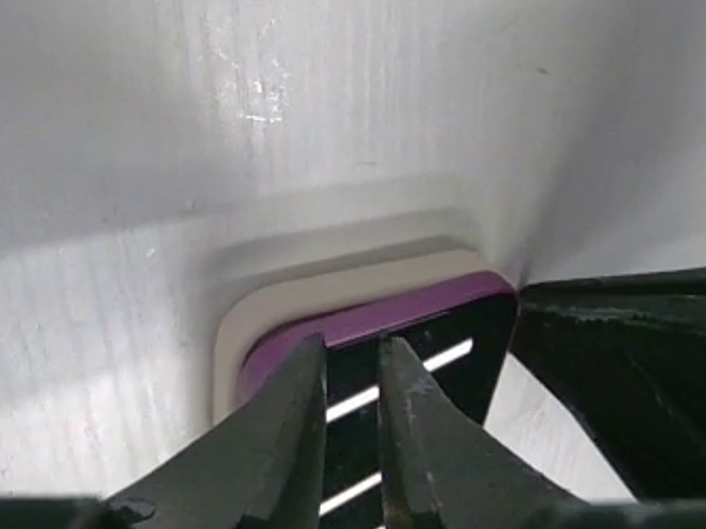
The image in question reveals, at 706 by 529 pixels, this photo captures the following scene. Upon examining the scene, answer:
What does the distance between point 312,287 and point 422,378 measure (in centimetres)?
5.6

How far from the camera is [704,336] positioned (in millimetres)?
171

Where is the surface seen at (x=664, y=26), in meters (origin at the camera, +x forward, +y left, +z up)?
(0.194, -0.074, 0.056)

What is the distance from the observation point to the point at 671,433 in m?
0.185

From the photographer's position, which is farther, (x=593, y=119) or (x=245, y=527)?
(x=593, y=119)

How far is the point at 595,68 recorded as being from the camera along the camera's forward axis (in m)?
0.191

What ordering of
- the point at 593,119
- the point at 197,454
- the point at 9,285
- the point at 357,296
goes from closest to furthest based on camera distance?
the point at 197,454
the point at 9,285
the point at 357,296
the point at 593,119

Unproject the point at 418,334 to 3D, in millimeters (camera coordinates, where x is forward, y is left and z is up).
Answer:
(180, -14, -15)

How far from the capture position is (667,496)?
0.192 metres

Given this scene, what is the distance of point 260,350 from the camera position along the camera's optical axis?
0.555 feet

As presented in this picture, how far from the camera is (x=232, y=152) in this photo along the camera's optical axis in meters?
0.159

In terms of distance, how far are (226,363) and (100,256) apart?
0.036m

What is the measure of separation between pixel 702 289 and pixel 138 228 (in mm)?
125

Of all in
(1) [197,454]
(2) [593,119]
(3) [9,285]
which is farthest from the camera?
(2) [593,119]

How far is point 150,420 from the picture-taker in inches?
7.36

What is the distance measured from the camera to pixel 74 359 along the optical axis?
0.552ft

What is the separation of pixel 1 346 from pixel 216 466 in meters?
0.089

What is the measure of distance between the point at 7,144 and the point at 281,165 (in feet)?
0.169

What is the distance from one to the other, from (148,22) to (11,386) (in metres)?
0.078

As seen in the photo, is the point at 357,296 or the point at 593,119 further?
the point at 593,119

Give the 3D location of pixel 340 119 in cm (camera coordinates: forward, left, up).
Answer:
(16.6, 0.3, 2.9)

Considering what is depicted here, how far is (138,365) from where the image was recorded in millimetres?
177

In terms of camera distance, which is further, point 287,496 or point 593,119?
point 593,119
